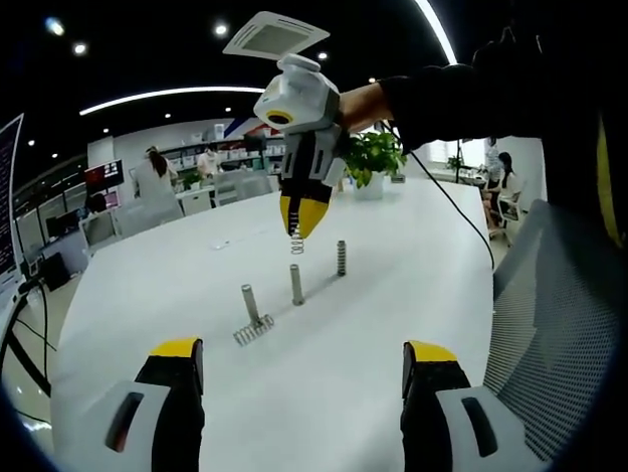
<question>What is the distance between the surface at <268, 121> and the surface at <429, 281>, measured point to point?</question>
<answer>That's roughly 0.325 m.</answer>
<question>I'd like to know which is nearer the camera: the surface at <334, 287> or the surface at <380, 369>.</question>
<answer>the surface at <380, 369></answer>
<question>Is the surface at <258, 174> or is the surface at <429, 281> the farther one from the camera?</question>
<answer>The surface at <258, 174> lies farther out.</answer>
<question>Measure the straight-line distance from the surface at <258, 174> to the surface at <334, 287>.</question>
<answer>Somewhere around 2.894 m.</answer>
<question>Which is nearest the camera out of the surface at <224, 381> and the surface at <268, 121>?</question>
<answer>The surface at <224, 381>, by the look of it.</answer>
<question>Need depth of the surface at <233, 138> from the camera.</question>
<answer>Roughly 4.744 m from the viewpoint.</answer>
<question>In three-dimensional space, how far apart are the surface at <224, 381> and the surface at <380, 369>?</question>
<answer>approx 0.157 m</answer>
